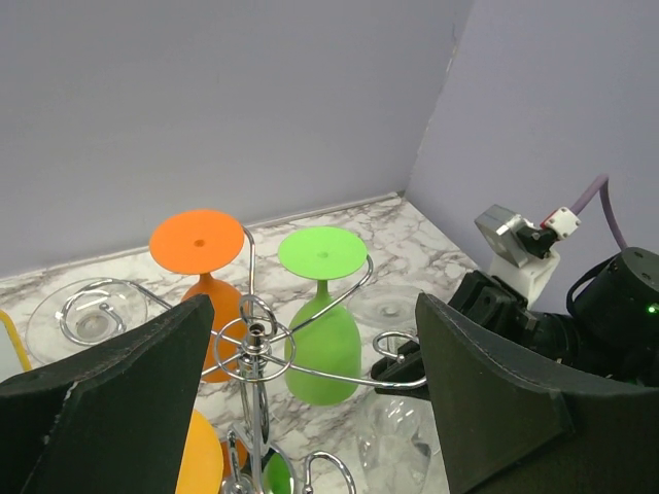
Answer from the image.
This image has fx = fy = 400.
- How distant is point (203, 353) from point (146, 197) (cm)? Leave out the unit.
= 65.5
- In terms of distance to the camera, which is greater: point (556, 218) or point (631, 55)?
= point (631, 55)
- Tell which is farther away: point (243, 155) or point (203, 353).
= point (243, 155)
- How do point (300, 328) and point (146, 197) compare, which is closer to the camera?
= point (300, 328)
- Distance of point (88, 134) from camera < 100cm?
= Yes.
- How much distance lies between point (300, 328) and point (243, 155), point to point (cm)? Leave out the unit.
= 48.5
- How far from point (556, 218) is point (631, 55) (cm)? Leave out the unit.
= 52.5
